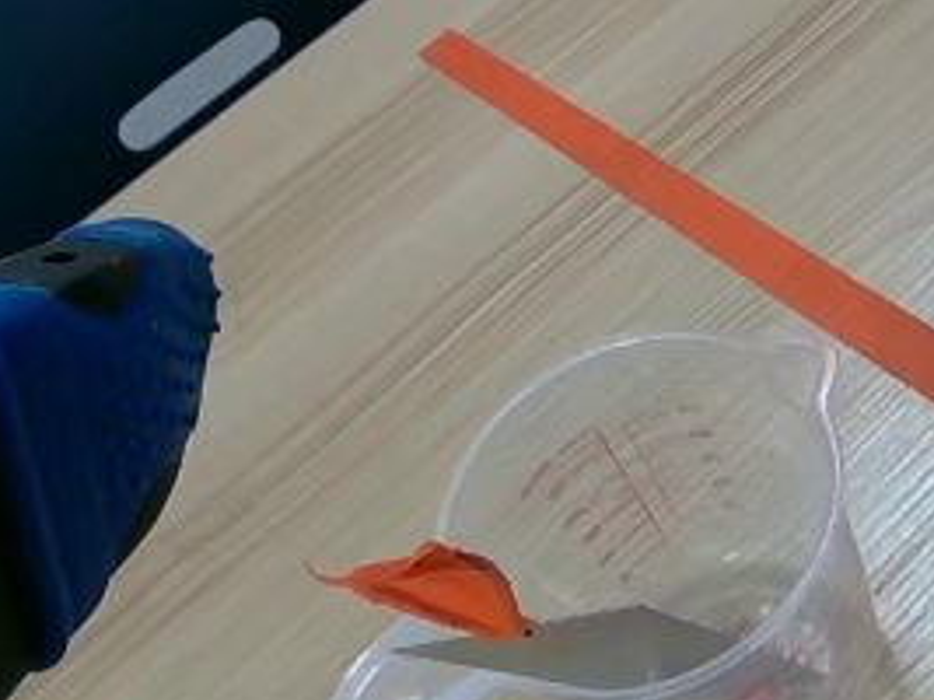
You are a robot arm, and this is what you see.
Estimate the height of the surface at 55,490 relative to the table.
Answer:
Roughly 25.8 centimeters.
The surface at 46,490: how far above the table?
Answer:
Roughly 25.9 centimeters.
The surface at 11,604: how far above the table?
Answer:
Roughly 25.5 centimeters.
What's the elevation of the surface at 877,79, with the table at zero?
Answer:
Roughly 0.0 centimeters.
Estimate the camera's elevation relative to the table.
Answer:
Roughly 32.3 centimeters.
